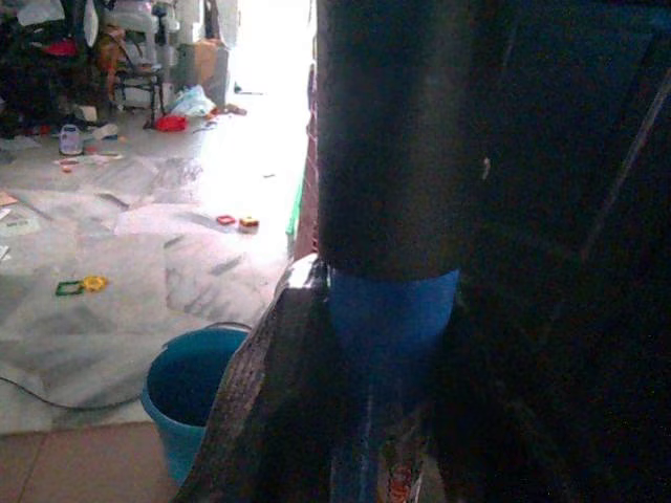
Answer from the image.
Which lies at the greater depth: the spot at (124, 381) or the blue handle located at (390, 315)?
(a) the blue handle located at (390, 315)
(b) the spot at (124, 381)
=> (b) the spot at (124, 381)
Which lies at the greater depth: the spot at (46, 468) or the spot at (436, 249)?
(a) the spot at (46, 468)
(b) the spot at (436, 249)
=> (a) the spot at (46, 468)
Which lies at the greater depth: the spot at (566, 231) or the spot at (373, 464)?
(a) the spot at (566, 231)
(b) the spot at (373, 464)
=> (a) the spot at (566, 231)
